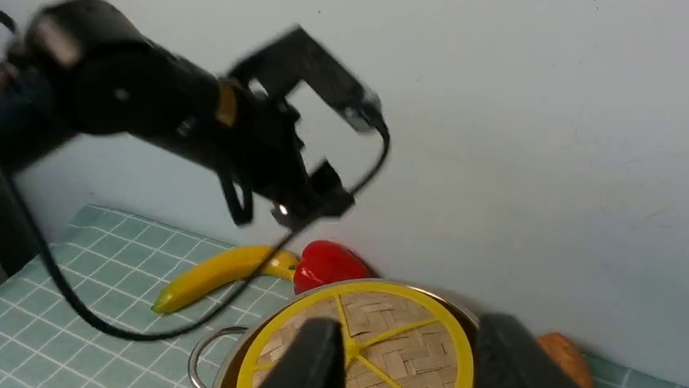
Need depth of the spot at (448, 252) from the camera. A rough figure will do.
31 in
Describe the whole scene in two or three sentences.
A green tiled counter stands against a plain pale wall, holding a yellow banana-shaped item, a red item that looks like a pepper, a brown item and a metal pot with a round woven, yellow-rimmed piece on top. A black robot arm with a cable looping from it reaches in from the upper left. Two blurry dark gripper fingertips are visible at the bottom edge.
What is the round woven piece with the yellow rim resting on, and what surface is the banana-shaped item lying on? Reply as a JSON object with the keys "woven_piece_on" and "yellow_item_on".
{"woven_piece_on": "metal pot", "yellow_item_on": "green tiled counter"}
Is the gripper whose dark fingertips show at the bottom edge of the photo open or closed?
Open
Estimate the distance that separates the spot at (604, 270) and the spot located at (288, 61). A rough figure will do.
15 in
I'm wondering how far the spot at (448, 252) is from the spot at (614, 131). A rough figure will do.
10 in
